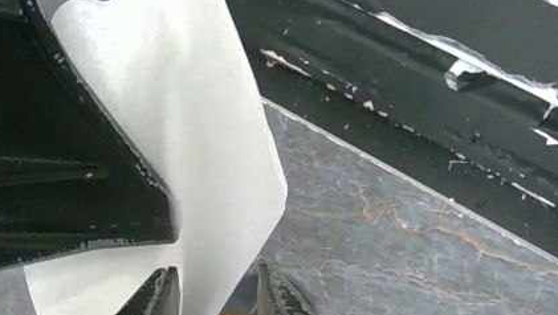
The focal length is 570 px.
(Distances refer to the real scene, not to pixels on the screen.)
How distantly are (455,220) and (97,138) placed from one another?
0.340m

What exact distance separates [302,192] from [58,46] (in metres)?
0.346

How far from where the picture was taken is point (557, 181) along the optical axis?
0.407m

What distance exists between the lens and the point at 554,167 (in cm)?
40.7

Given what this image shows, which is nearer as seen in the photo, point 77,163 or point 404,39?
point 77,163

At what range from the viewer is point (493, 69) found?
40.8cm

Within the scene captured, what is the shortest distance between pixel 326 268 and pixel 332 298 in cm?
2.6

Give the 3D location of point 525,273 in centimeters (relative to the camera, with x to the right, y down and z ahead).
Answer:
(17.5, 8.4, 42.1)

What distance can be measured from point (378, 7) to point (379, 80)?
0.167 ft

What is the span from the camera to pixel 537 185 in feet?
1.348

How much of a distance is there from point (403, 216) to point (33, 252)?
339 mm

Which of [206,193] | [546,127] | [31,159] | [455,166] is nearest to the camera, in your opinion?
[31,159]

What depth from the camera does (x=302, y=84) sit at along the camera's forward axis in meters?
0.466

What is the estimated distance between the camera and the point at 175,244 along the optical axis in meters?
0.170

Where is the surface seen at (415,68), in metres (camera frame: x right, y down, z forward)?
(0.095, -0.063, 0.427)

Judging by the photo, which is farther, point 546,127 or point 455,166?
point 455,166

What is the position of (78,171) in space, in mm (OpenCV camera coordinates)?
(-52, 4, 145)

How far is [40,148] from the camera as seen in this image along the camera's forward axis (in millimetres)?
137

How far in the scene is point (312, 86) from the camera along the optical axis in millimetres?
464

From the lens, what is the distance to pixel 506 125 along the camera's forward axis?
0.412 meters

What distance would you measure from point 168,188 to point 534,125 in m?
0.318

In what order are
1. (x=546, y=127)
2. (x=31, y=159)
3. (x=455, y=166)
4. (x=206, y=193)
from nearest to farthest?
1. (x=31, y=159)
2. (x=206, y=193)
3. (x=546, y=127)
4. (x=455, y=166)

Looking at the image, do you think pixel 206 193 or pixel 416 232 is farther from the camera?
pixel 416 232
